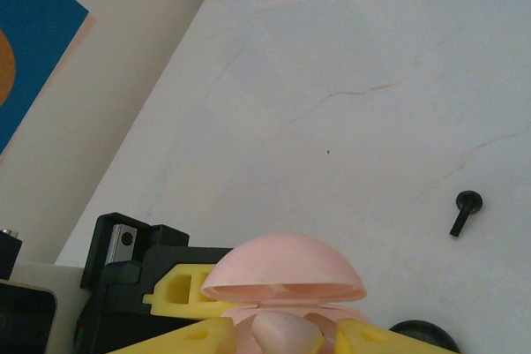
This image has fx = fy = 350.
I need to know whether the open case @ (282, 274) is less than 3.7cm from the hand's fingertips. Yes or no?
Yes.
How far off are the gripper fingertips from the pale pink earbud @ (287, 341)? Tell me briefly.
Measured from the fingertips, the pale pink earbud @ (287, 341) is 3mm away.
